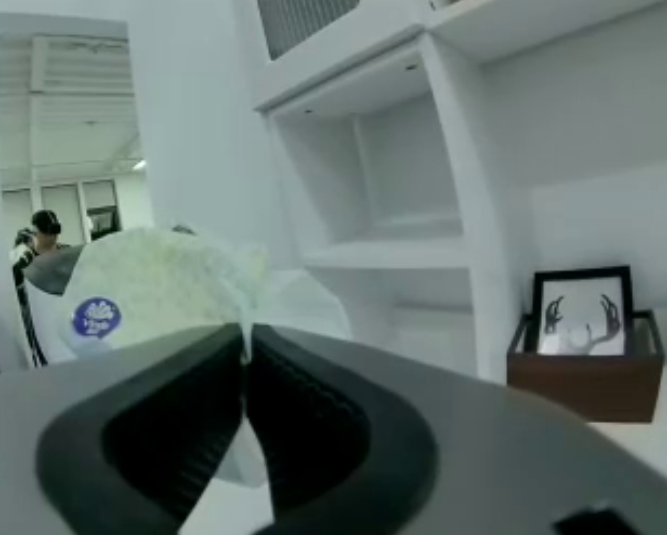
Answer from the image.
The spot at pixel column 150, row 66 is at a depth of 48 inches.
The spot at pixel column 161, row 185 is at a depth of 55 inches.
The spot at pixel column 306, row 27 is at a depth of 14 inches.
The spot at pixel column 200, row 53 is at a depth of 36 inches.
